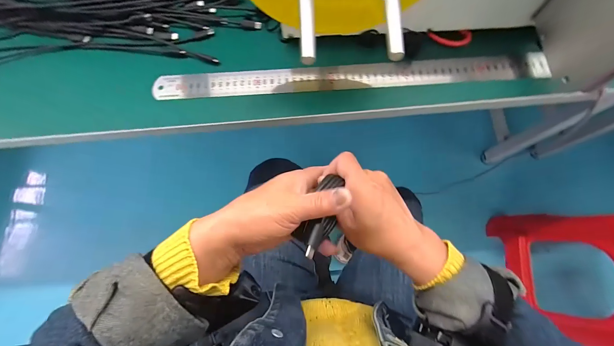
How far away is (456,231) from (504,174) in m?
0.361

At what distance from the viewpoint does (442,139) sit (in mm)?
1313

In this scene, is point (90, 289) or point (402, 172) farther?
point (402, 172)

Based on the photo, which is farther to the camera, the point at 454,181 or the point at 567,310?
the point at 454,181

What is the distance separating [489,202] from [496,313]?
114.7 centimetres

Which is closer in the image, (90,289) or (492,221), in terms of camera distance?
(90,289)

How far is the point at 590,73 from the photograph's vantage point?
26.9cm

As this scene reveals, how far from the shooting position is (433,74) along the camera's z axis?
34.7 centimetres

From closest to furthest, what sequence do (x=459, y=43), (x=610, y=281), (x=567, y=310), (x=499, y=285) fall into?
1. (x=499, y=285)
2. (x=459, y=43)
3. (x=610, y=281)
4. (x=567, y=310)

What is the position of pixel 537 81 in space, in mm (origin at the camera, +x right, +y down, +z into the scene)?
(285, -113, 321)

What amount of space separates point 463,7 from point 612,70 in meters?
0.217

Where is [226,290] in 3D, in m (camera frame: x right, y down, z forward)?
(-0.068, 0.098, 0.218)

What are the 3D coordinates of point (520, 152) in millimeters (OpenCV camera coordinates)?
(869, -83, 1055)

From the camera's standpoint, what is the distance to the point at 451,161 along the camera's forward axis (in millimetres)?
1299

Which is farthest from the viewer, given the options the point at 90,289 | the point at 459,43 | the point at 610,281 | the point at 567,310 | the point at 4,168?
the point at 4,168

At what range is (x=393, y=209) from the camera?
0.227 m

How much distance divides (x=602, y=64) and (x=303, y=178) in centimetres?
31.7

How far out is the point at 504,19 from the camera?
0.362 m

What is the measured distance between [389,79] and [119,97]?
0.712 metres

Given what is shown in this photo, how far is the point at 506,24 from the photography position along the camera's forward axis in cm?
36.2

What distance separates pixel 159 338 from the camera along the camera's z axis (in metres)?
0.194

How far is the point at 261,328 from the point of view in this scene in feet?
0.553

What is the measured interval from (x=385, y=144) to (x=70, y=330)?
5.243ft
